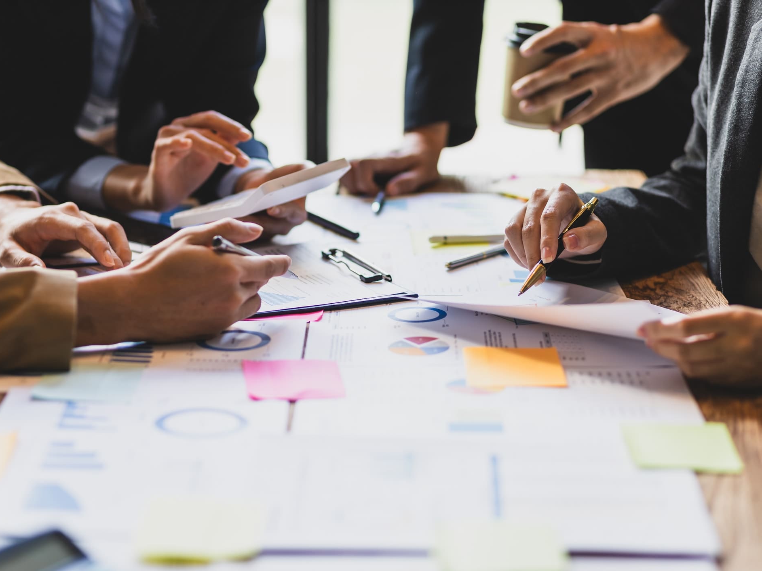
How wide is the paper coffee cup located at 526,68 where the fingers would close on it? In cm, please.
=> 8.0 cm or so.
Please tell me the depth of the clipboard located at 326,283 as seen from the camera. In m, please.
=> Roughly 1.034 m from the viewpoint.
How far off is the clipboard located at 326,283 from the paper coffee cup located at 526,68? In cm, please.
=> My estimate is 36.4 cm.
